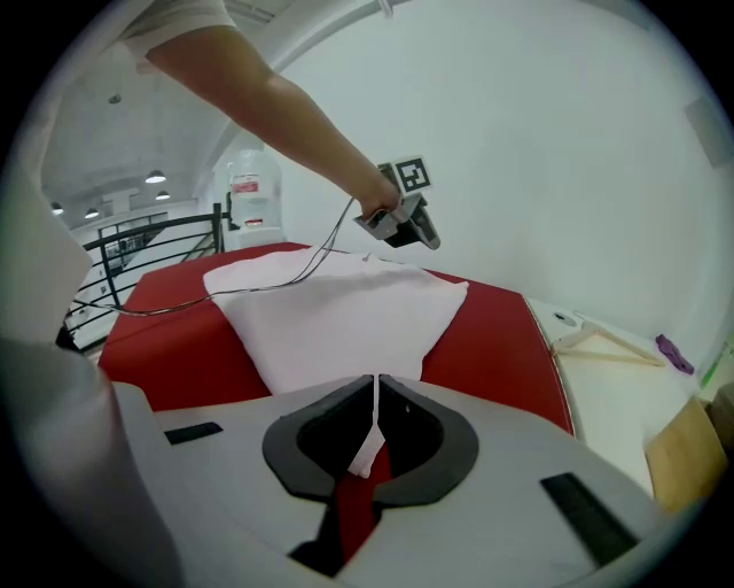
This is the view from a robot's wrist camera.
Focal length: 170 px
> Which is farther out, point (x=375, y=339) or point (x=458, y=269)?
Point (x=458, y=269).
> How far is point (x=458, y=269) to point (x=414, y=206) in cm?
32.8 cm.
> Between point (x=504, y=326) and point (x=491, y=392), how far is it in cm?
16.8 cm.
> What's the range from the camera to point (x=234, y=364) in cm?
15.5 cm.
